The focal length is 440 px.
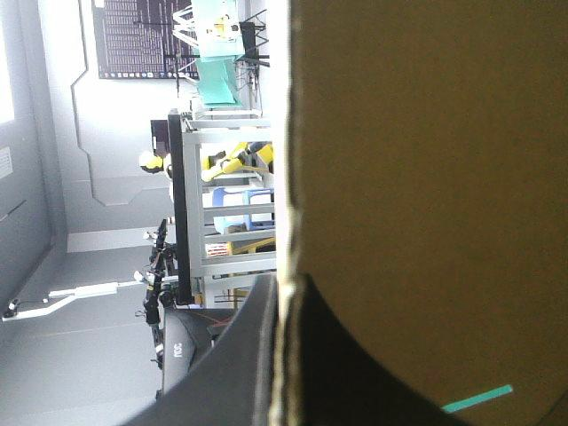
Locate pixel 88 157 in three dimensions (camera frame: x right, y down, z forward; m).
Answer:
(-1.886, -0.328, 4.332)

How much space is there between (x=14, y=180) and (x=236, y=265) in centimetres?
311.2

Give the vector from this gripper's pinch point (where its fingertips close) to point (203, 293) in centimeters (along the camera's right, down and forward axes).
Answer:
(-30.2, 36.8, 159.3)

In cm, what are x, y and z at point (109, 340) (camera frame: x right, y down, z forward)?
(-125.3, 109.7, 324.5)

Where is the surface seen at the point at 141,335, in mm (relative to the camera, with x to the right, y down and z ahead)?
(-1038, 1077, 3297)

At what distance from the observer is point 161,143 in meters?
3.804

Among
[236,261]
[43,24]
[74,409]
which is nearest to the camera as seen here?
[236,261]

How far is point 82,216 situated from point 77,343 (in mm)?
1672

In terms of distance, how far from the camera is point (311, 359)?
0.076m

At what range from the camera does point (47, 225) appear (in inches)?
176.20

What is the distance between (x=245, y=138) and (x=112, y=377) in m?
2.186

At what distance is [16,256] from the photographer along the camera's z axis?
3.936 metres

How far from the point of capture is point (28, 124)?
13.362ft

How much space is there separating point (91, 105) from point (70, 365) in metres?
2.332

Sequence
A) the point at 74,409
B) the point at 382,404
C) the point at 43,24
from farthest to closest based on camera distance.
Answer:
the point at 43,24 > the point at 74,409 > the point at 382,404

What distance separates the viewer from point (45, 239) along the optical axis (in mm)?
4441

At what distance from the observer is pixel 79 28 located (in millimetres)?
3945

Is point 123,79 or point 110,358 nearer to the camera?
point 110,358

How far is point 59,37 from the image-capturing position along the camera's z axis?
12.971ft

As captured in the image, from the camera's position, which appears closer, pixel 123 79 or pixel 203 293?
pixel 203 293

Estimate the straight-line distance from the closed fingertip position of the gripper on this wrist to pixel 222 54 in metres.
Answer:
3.113

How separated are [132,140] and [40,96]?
882 millimetres

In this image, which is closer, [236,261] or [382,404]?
[382,404]

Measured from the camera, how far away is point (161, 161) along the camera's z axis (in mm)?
3151

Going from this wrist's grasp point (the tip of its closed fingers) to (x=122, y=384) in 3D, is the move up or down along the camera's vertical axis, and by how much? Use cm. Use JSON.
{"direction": "down", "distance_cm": 123.7}

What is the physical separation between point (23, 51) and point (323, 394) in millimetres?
4679

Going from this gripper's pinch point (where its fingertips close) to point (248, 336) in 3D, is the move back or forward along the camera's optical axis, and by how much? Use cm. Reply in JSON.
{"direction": "back", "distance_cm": 3.6}
